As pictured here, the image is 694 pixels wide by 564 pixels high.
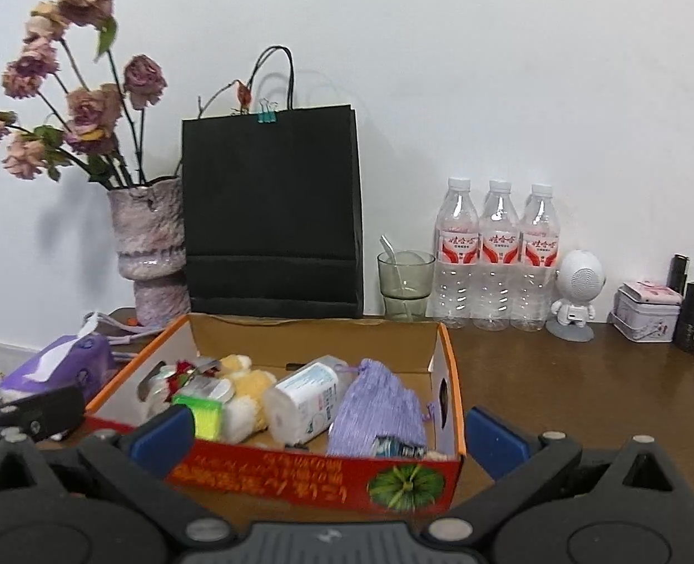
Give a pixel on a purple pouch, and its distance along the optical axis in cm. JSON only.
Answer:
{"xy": [380, 408], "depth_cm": 36.4}

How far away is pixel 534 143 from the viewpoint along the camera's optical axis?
1.819 feet

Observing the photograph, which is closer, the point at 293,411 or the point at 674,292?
the point at 293,411

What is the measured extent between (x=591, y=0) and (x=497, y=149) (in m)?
0.320

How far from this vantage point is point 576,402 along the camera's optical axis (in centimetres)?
41.7

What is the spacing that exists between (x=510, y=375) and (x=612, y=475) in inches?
17.99

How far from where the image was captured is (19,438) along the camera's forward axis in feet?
0.219

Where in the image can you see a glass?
(405,283)

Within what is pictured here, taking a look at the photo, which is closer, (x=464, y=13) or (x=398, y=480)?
(x=398, y=480)

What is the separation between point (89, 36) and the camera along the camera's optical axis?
1.880 feet

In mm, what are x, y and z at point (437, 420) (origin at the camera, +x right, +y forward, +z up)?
(90, 386, -136)

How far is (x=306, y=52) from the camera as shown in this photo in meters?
0.557

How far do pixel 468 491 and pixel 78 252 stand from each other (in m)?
0.824

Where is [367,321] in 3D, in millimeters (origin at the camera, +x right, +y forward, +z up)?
(24, 479, -46)

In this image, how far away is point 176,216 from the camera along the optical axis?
590 mm

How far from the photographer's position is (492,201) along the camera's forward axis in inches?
22.38

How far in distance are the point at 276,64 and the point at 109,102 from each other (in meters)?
0.258

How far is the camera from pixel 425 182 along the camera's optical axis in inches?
23.71
